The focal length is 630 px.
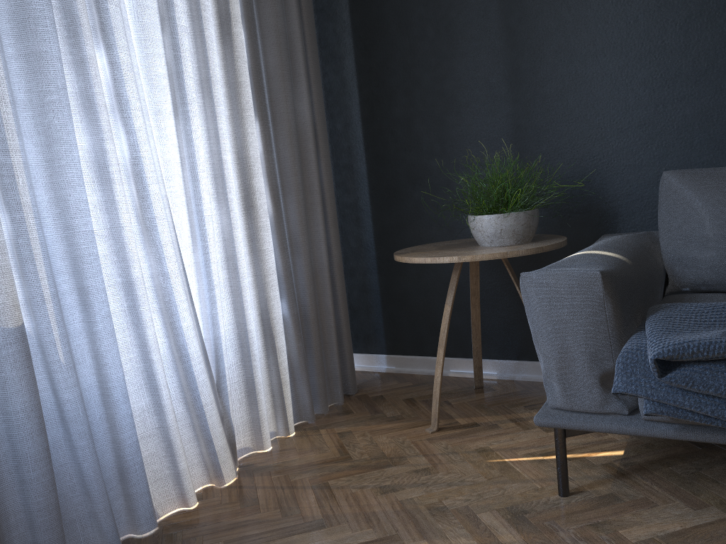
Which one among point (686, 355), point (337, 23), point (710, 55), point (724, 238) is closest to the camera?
point (686, 355)

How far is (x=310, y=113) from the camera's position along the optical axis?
2.37m

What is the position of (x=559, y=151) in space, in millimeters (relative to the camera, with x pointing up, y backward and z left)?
(491, -2368, -739)

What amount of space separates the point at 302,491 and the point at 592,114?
5.41 feet

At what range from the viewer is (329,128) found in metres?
2.86

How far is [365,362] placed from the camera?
9.76 ft

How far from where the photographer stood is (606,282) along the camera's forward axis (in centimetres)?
152

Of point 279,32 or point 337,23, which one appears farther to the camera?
point 337,23

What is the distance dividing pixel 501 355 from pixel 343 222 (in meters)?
0.93

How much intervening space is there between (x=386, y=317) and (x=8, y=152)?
179 cm

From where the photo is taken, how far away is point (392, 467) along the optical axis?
1.91 meters

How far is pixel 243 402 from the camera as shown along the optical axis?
211 centimetres

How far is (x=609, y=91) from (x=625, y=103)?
0.24ft

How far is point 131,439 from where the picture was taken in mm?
1631

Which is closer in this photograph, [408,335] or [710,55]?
[710,55]

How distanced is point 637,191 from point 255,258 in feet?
4.52

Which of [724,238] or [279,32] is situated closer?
[724,238]

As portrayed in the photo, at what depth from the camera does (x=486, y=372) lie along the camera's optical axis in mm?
2672

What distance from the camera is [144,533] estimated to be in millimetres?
1663

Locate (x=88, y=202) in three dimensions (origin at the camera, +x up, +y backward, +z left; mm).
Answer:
(202, -1590, 693)

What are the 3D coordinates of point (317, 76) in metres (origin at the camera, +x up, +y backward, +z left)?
(0.80, -2.45, 0.18)

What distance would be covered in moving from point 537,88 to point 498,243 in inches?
27.9

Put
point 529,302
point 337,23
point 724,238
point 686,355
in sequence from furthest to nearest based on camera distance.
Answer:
point 337,23 > point 724,238 > point 529,302 > point 686,355
